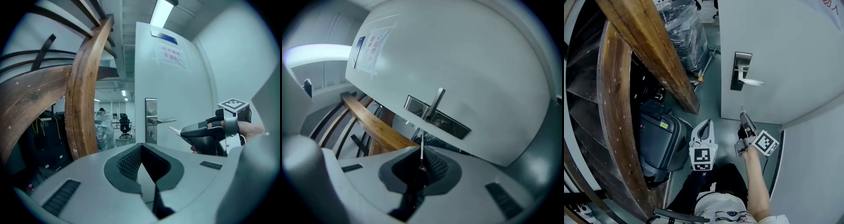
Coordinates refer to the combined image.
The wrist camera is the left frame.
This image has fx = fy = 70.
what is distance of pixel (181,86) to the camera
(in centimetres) 41.3cm.
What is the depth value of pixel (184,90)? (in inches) 16.5in.
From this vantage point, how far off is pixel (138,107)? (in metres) 0.354m.
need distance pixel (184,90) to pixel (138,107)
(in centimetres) 35.7cm.
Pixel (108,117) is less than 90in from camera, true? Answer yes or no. Yes.
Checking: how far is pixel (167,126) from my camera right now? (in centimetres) 38.8cm.
